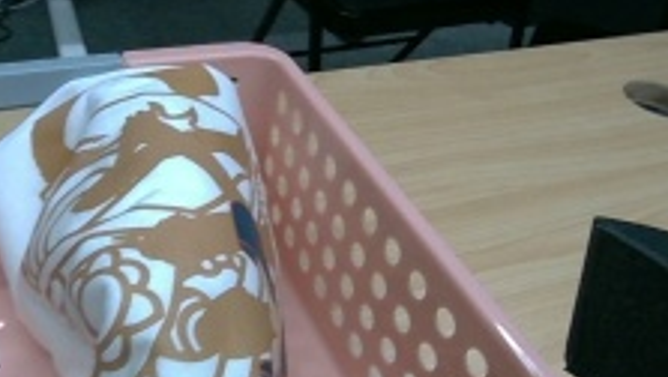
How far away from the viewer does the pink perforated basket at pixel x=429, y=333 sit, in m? Around 0.197 m
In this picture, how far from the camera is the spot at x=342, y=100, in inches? Around 16.5 in
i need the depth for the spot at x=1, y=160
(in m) Around 0.228 m
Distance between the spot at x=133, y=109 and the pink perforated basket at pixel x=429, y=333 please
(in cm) Around 11.9 cm
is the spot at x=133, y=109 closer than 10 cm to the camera No
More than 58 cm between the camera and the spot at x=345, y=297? No
